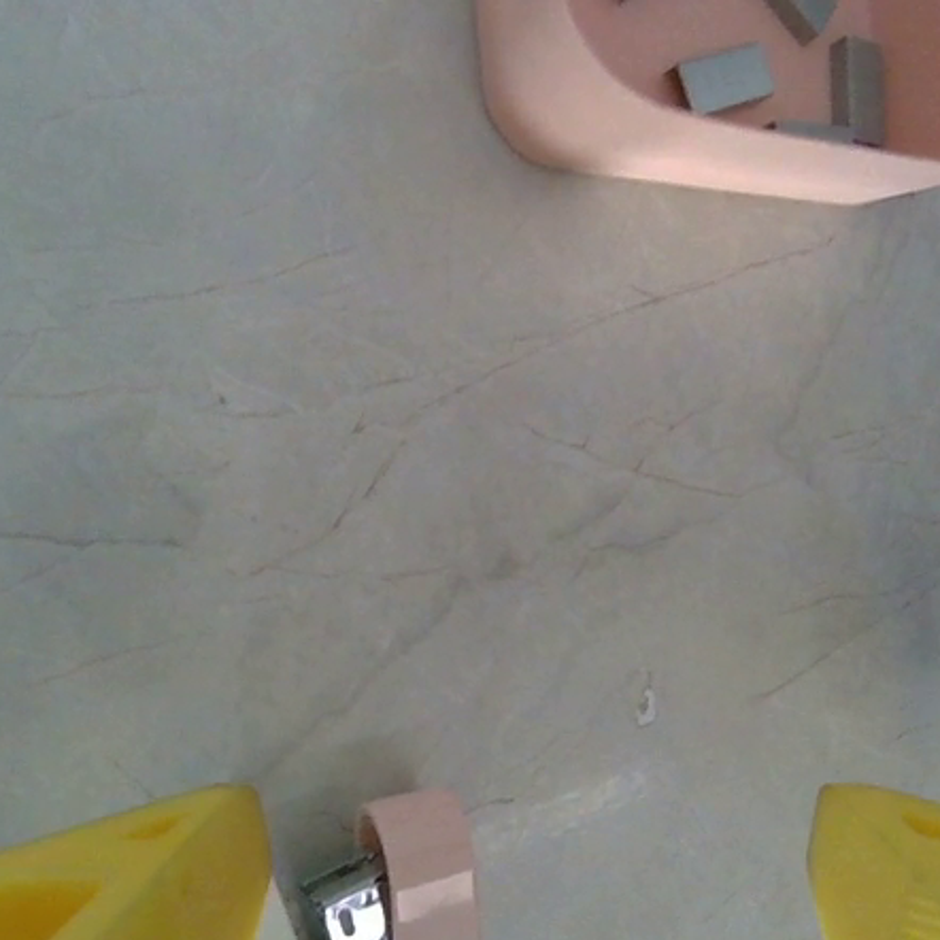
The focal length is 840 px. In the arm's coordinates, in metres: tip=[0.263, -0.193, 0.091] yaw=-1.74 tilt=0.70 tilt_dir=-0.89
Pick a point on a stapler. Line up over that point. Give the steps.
Stapler: pixel (424, 904)
Going straight down, the gripper lands at: (347, 720)
Error right in the picture: about 0.006 m
Error up in the picture: about -0.027 m
Picture right, in the arm's axes = (cos(yaw), sin(yaw)) = (cos(-1.74), sin(-1.74)) = (-0.168, -0.986)
Picture up, in the arm's axes = (-sin(yaw), cos(yaw)) = (0.986, -0.168)
Move = error right * picture right + error up * picture up = 0.006 * (-0.168, -0.986) + (-0.027) * (0.986, -0.168) = (-0.028, -0.001) m
New position = tip + move = (0.263, -0.193) + (-0.028, -0.001) = (0.235, -0.194) m
Distance to move = sqrt((-0.028)^2 + (-0.001)^2) = 0.028 m
Already lined up (within 0.02 m)? 0.028 >= 0.02, so no
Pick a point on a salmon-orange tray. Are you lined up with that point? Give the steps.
Salmon-orange tray: pixel (566, 107)
Going straight down, the gripper lands at: (347, 720)
Error right in the picture: about 0.030 m
Error up in the picture: about 0.111 m
Picture right, in the arm's axes = (cos(yaw), sin(yaw)) = (cos(-1.74), sin(-1.74)) = (-0.168, -0.986)
Picture up, in the arm's axes = (-sin(yaw), cos(yaw)) = (0.986, -0.168)
Move = error right * picture right + error up * picture up = 0.030 * (-0.168, -0.986) + 0.111 * (0.986, -0.168) = (0.104, -0.048) m
New position = tip + move = (0.263, -0.193) + (0.104, -0.048) = (0.367, -0.241) m
Distance to move = sqrt(0.104^2 + (-0.048)^2) = 0.115 m
Lined up (within 0.02 m)? 0.115 >= 0.02, so no
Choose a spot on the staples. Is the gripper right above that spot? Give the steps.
Staples: pixel (724, 79)
Going straight down, the gripper lands at: (347, 720)
Error right in the picture: about 0.083 m
Error up in the picture: about 0.139 m
Picture right, in the arm's axes = (cos(yaw), sin(yaw)) = (cos(-1.74), sin(-1.74)) = (-0.168, -0.986)
Picture up, in the arm's axes = (-sin(yaw), cos(yaw)) = (0.986, -0.168)
Move = error right * picture right + error up * picture up = 0.083 * (-0.168, -0.986) + 0.139 * (0.986, -0.168) = (0.123, -0.105) m
New position = tip + move = (0.263, -0.193) + (0.123, -0.105) = (0.386, -0.298) m
Distance to move = sqrt(0.123^2 + (-0.105)^2) = 0.162 m
Lined up (within 0.02 m)? 0.162 >= 0.02, so no
